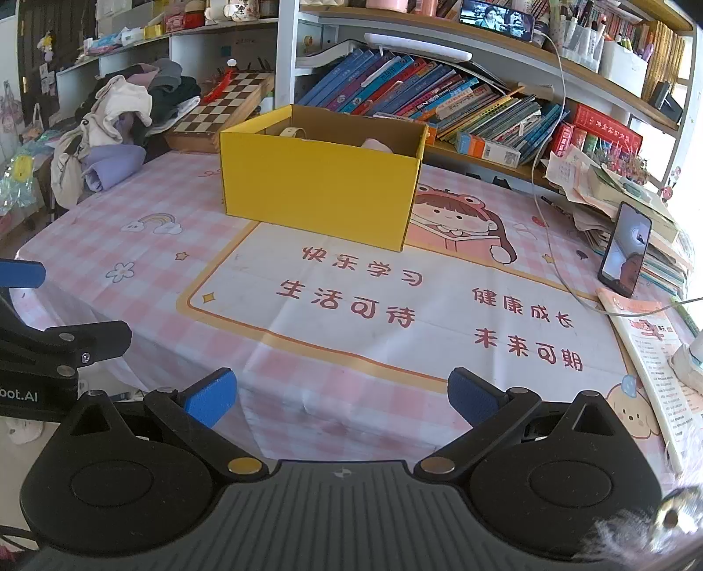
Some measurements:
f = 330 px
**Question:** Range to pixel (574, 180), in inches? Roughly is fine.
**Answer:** 19 in

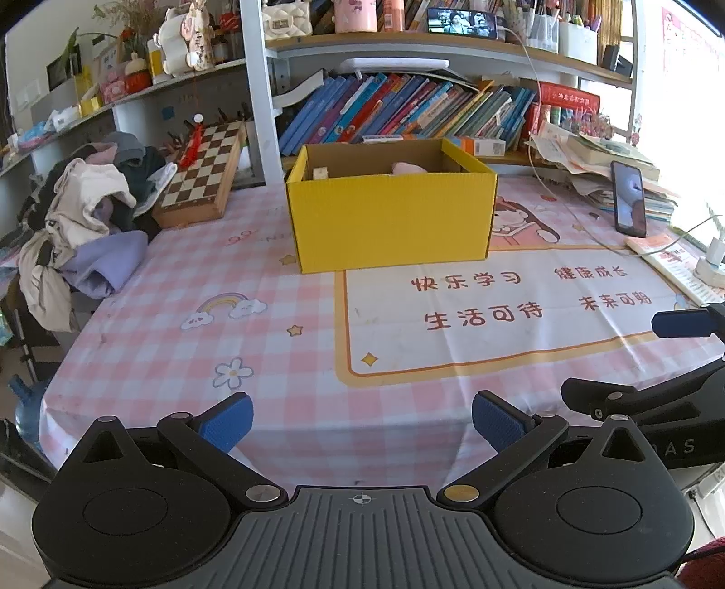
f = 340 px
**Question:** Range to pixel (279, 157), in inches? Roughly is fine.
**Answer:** 26 in

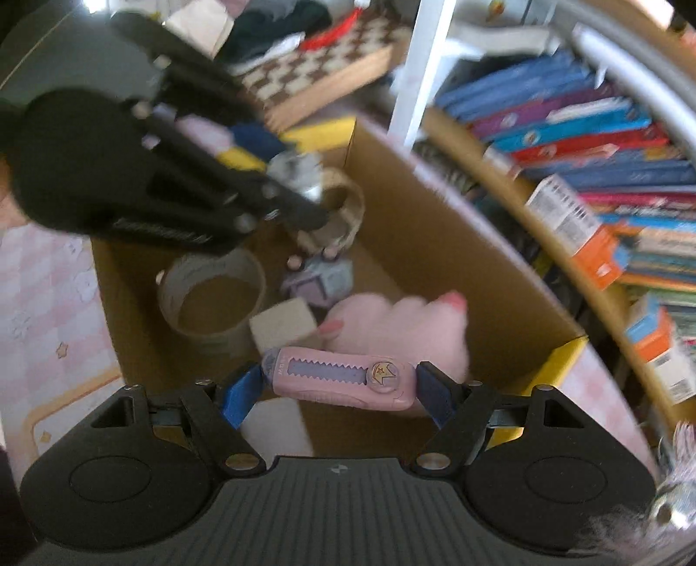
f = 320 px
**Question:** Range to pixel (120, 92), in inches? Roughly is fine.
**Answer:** 3 in

